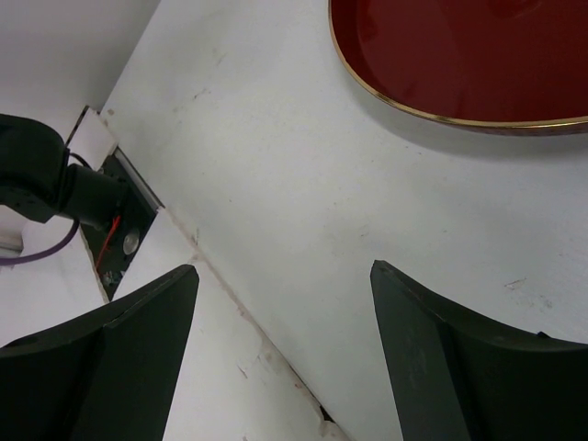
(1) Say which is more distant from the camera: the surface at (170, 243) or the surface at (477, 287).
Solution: The surface at (170, 243)
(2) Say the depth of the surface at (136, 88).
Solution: 53.5 centimetres
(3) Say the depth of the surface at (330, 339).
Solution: 21.7 centimetres
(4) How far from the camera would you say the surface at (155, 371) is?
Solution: 10.4 centimetres
